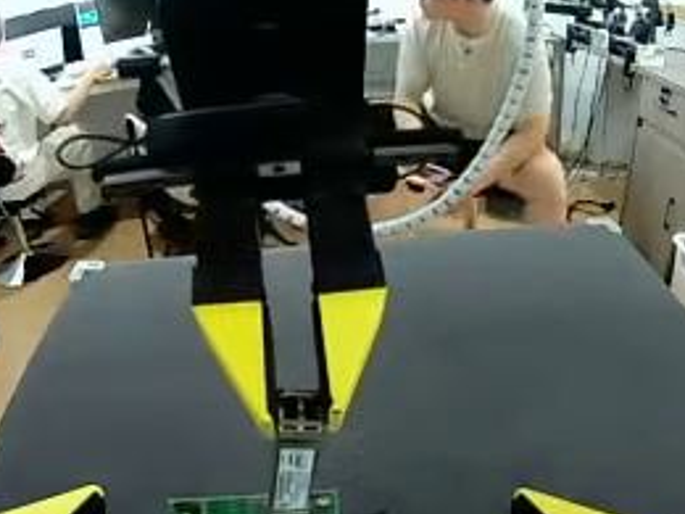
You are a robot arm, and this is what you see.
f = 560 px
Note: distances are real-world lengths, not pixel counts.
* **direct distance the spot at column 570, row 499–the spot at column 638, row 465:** 6.8 centimetres
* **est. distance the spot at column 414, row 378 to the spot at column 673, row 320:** 28.9 centimetres
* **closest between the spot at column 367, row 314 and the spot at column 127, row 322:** the spot at column 367, row 314
